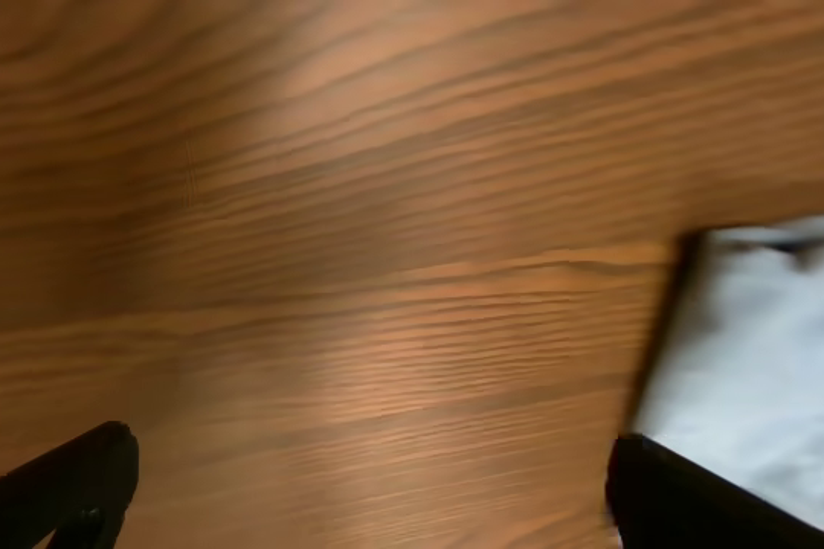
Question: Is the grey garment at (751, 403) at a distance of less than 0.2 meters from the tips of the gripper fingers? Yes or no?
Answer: No

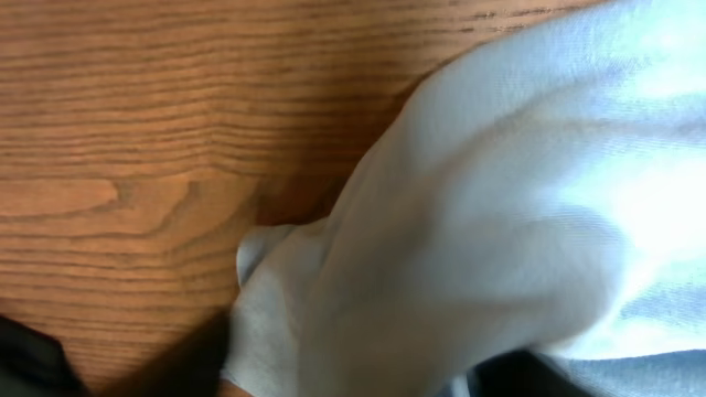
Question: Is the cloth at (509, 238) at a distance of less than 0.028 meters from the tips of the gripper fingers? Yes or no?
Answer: No

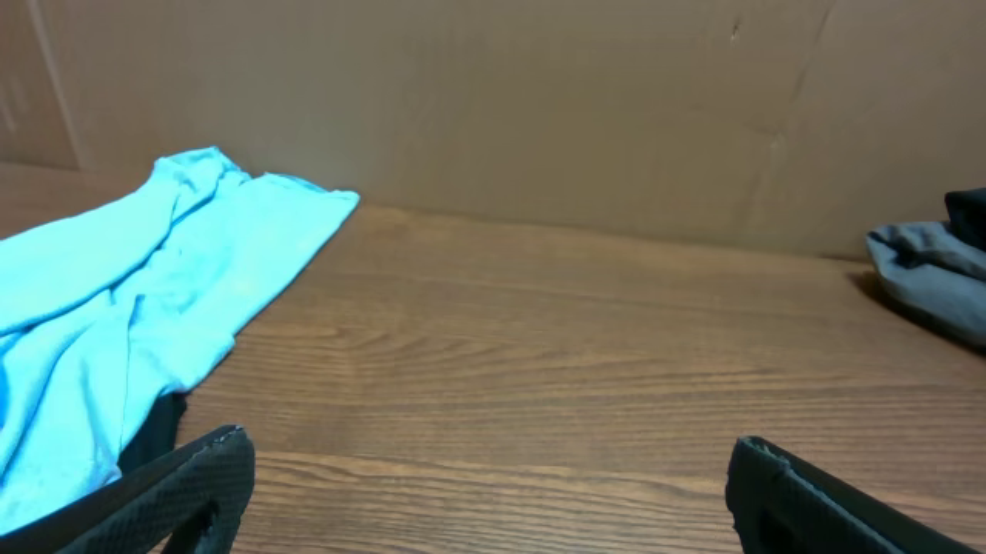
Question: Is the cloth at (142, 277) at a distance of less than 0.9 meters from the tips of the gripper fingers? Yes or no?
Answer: Yes

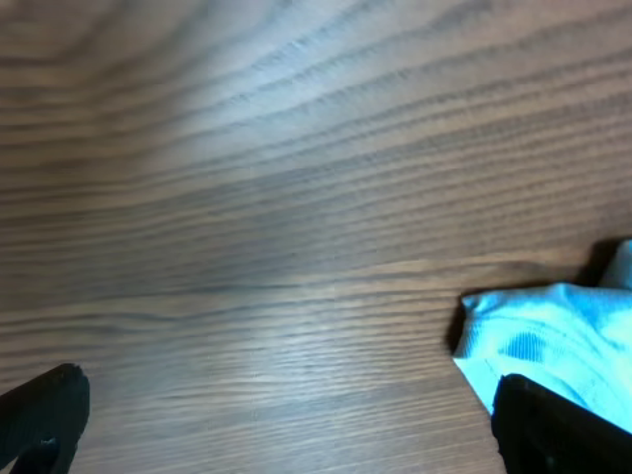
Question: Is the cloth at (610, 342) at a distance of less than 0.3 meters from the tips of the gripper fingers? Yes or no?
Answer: Yes

